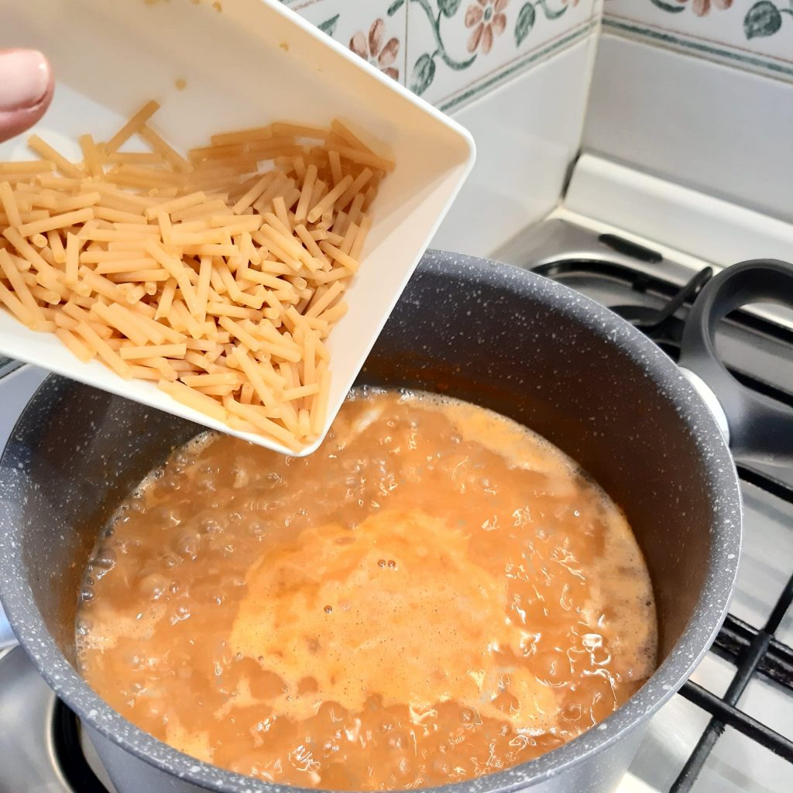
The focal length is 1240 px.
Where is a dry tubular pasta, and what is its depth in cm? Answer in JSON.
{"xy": [56, 222], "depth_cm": 37.3}
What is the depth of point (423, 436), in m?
0.51
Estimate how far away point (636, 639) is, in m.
0.45
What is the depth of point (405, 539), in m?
0.47
